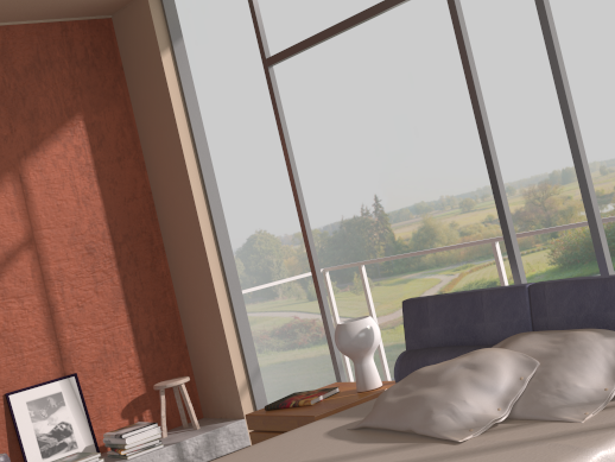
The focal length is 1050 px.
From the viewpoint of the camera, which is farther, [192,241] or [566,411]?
[192,241]

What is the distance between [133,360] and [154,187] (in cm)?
119

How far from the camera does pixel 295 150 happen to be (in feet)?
78.6

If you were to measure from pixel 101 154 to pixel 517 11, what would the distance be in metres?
17.7

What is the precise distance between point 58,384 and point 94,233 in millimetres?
1010

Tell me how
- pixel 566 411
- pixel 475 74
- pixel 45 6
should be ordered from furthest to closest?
pixel 45 6 > pixel 475 74 > pixel 566 411

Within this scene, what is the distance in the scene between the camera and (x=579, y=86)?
23259mm

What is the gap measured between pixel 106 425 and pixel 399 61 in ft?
57.9

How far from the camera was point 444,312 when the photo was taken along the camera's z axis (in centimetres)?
465

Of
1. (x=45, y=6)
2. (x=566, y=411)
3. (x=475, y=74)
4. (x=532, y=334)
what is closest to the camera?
(x=566, y=411)

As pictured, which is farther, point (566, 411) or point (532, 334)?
point (532, 334)

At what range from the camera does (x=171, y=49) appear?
23.2 ft

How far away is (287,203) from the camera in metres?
24.0

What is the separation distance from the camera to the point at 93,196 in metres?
7.27

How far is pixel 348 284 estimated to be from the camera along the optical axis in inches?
942

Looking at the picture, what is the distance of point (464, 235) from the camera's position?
2362cm

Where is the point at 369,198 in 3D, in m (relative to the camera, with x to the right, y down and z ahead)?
(1.41, -0.73, 23.82)

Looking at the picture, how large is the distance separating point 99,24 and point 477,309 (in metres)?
4.09

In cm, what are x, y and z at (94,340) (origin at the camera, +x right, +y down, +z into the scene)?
(-139, 71, 716)

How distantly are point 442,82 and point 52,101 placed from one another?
56.5 ft

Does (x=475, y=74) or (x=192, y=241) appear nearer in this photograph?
(x=475, y=74)

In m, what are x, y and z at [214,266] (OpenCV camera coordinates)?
(-0.61, 0.23, 7.04)

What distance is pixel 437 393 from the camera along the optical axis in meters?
3.80
